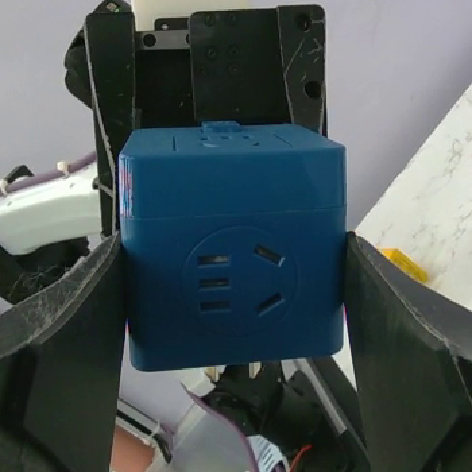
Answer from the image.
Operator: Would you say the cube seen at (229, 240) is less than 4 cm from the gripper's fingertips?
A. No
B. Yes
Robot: B.
